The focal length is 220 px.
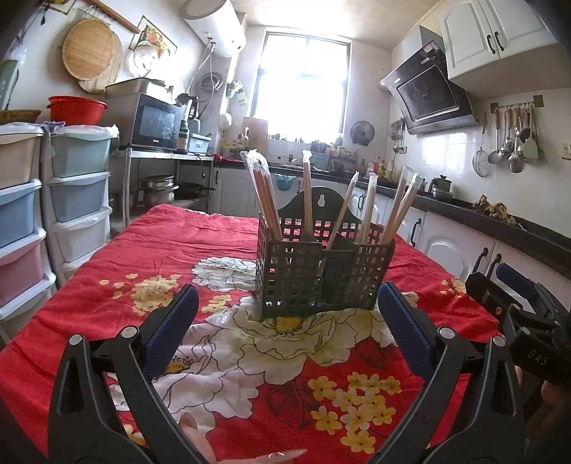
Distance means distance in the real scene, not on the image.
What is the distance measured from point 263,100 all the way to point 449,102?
6.747 ft

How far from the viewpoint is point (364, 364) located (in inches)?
7.52

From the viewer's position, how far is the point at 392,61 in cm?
201.0

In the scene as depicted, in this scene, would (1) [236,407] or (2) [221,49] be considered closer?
(1) [236,407]

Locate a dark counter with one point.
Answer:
[500,221]

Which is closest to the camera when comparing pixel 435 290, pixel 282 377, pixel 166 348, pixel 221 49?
pixel 166 348

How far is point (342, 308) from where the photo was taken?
280 mm

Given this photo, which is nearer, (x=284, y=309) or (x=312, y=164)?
(x=284, y=309)

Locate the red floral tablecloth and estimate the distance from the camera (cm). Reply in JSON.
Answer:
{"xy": [178, 246], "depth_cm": 40.5}

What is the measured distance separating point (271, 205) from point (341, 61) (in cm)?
301.2

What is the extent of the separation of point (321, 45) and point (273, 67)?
0.75 m

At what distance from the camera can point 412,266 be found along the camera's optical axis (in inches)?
17.89

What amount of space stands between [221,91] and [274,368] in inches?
95.74

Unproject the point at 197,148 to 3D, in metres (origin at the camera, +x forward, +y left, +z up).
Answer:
(1.617, 0.713, 0.647)

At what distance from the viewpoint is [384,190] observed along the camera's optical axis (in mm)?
1165

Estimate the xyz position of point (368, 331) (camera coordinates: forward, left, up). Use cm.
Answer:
(24.4, -10.7, -13.1)

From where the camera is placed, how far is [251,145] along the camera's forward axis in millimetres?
2310

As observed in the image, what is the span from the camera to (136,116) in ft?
2.44

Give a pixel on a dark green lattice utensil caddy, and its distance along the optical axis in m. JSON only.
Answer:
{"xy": [291, 282], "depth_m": 0.250}

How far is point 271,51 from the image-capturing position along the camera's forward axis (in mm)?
2189
